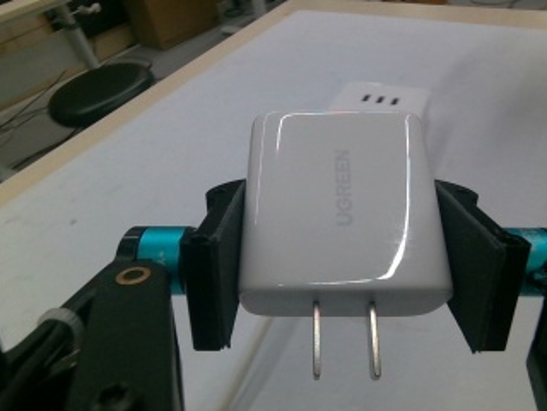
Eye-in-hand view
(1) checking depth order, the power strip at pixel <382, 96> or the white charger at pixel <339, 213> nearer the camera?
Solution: The white charger
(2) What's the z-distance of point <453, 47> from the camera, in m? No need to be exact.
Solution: 0.47 m
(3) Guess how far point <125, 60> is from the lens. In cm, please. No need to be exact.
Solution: 277 cm
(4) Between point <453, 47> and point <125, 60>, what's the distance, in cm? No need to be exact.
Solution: 277 cm
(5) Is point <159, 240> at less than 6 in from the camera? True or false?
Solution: True
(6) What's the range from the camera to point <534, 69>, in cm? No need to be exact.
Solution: 40 cm
